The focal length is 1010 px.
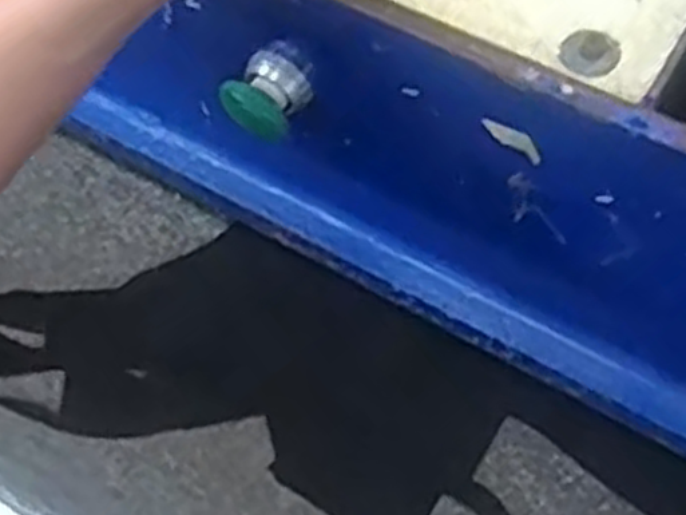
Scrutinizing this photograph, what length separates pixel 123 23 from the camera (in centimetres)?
38.3

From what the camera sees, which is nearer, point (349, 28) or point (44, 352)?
point (349, 28)

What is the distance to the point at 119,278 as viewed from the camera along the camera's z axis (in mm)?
700

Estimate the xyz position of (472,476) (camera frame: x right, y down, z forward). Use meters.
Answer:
(0.080, 0.134, 0.623)

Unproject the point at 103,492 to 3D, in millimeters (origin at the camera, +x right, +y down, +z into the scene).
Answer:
(-146, 143, 640)

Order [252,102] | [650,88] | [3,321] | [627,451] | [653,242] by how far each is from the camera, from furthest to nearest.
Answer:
[3,321]
[627,451]
[252,102]
[653,242]
[650,88]

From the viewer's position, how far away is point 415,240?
1.856 feet

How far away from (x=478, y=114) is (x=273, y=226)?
206mm

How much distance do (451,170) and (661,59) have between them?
0.121 meters

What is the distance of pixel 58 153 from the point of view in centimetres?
74.6

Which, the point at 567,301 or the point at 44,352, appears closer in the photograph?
the point at 567,301

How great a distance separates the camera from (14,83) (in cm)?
36.5

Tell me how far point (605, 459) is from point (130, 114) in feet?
1.182

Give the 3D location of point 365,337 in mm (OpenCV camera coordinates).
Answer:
(15, 52, 660)

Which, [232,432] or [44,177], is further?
[44,177]

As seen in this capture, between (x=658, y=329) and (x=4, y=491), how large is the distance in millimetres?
405

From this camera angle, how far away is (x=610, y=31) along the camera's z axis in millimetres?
403

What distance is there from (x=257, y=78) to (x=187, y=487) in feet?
0.919

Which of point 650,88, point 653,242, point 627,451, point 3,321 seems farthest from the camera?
point 3,321

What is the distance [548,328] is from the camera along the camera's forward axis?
0.543 meters

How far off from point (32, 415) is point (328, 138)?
29.2cm

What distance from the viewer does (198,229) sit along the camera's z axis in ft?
2.358

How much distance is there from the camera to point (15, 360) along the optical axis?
26.76 inches
